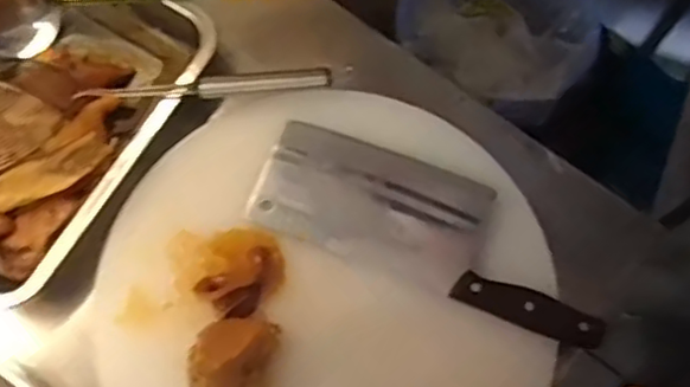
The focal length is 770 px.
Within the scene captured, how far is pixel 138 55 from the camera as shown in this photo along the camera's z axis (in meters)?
0.733

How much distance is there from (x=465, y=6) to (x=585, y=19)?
0.525ft

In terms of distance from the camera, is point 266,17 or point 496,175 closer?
point 496,175

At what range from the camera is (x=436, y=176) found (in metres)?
0.646

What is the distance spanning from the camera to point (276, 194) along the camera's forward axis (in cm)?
65.6

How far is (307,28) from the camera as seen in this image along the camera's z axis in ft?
2.423

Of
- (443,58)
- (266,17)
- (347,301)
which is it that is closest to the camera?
(347,301)

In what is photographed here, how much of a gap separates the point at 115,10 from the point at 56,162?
172 millimetres

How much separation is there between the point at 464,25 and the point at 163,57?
1.358 feet

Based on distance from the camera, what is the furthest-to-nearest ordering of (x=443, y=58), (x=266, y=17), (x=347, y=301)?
(x=443, y=58) → (x=266, y=17) → (x=347, y=301)

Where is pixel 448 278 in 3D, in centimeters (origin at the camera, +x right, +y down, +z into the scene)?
(8.4, 6.9, 62.4)

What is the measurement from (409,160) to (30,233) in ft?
1.081

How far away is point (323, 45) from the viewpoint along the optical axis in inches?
28.96

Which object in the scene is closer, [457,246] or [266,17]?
[457,246]

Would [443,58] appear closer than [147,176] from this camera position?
No

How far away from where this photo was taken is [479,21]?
1.006 m

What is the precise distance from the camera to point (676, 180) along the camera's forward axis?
913 millimetres

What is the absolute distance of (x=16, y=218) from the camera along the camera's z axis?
65.4 cm

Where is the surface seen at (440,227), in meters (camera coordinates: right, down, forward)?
(0.079, 0.028, 0.636)

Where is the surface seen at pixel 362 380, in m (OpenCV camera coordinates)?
(0.013, 0.146, 0.604)

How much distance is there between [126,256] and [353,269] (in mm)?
191

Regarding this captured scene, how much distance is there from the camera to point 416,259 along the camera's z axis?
63.0 cm

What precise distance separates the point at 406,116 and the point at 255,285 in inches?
7.52
